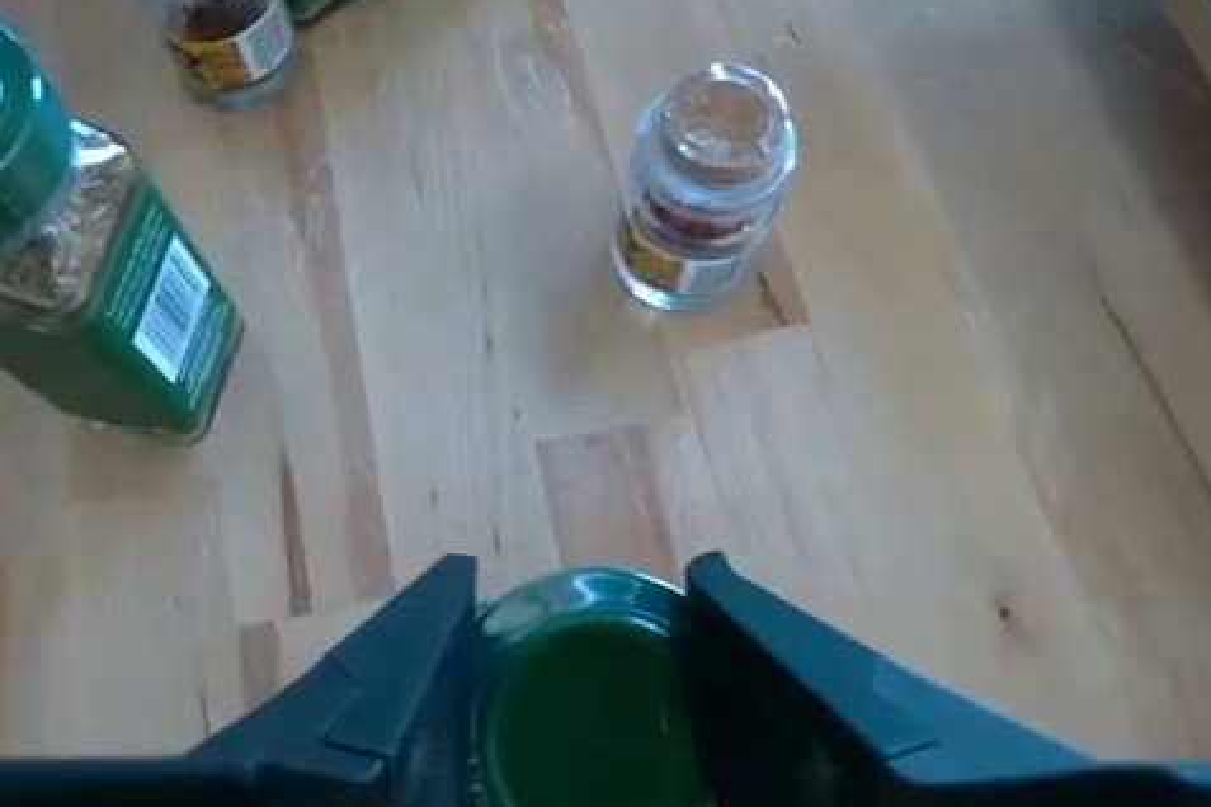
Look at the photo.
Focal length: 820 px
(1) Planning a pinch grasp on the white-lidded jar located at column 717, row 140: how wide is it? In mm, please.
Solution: 37 mm
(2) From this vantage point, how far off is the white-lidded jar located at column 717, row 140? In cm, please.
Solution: 18.9 cm
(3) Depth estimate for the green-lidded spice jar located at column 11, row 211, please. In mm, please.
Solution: 144 mm
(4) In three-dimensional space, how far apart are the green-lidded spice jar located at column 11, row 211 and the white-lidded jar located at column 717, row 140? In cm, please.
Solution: 14.7 cm
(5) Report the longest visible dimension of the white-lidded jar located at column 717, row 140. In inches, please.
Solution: 2.6 in
